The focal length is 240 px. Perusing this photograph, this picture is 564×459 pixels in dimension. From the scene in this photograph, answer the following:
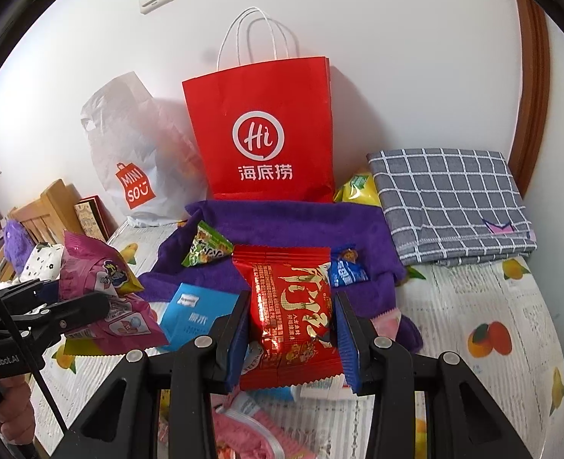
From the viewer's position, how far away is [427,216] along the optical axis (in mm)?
323

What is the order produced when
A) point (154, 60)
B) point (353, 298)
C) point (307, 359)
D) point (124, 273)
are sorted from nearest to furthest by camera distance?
point (307, 359)
point (124, 273)
point (353, 298)
point (154, 60)

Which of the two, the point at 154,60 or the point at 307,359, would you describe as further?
the point at 154,60

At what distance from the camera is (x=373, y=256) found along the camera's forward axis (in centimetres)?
29.9

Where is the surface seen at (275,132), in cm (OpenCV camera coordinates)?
(-1.1, -14.8, 33.8)

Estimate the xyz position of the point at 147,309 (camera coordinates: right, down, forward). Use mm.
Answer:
(-101, 58, 147)

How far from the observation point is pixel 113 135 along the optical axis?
0.31 meters

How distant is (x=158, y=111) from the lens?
0.36 meters

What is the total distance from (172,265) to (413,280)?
35.8 cm

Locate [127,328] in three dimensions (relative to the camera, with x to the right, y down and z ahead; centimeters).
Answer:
(-11.0, 6.8, 12.9)

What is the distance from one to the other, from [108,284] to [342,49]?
46.4 centimetres

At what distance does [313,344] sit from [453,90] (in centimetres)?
50.7

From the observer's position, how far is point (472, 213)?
31.8cm

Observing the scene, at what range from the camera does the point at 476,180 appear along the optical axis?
1.114ft

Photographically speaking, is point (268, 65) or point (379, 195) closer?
point (268, 65)

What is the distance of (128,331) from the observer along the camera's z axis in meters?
0.13

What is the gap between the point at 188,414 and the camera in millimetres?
43

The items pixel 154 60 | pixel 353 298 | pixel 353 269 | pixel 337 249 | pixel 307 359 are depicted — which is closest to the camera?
pixel 307 359

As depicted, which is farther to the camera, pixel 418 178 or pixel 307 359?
pixel 418 178

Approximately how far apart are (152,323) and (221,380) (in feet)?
0.37

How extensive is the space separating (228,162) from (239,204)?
0.08 metres

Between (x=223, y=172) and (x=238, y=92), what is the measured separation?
150 millimetres

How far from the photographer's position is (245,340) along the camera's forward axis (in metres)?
0.09
